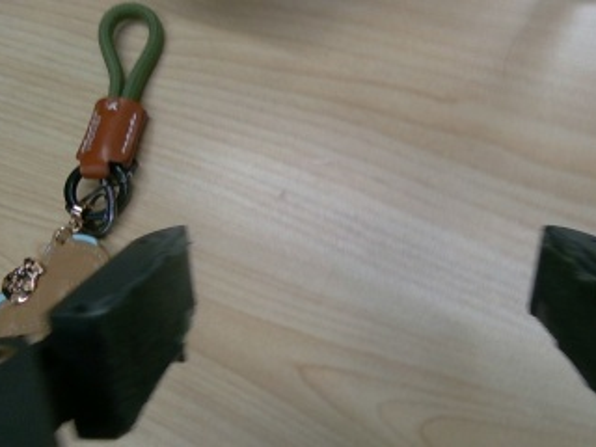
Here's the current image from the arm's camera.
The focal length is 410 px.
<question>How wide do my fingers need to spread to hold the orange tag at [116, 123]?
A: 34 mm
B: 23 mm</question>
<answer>B: 23 mm</answer>
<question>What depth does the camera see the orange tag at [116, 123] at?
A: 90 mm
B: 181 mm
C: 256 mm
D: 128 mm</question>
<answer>B: 181 mm</answer>
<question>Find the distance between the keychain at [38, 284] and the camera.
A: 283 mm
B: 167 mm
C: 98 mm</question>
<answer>B: 167 mm</answer>
